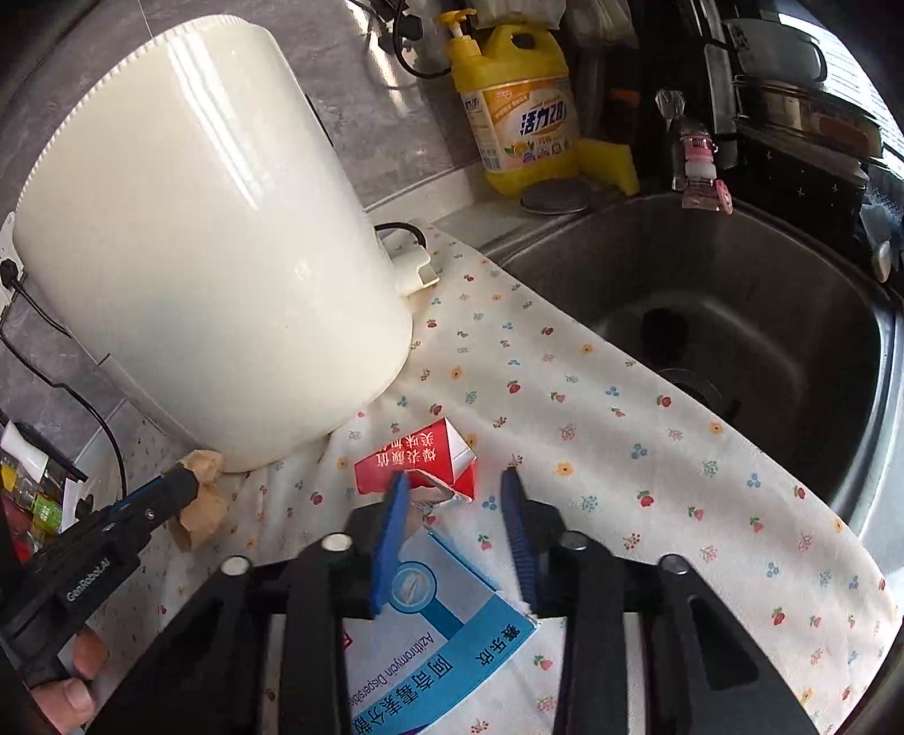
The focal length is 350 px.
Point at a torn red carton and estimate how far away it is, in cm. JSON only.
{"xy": [418, 463], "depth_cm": 15.3}
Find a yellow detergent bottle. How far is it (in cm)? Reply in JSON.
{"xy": [520, 95], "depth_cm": 27.0}
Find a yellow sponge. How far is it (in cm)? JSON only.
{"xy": [608, 164], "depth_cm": 30.5}
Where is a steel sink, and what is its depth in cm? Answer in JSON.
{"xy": [705, 316], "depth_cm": 33.4}
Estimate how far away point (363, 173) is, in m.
0.336
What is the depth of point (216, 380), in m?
0.151
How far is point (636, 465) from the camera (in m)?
0.136
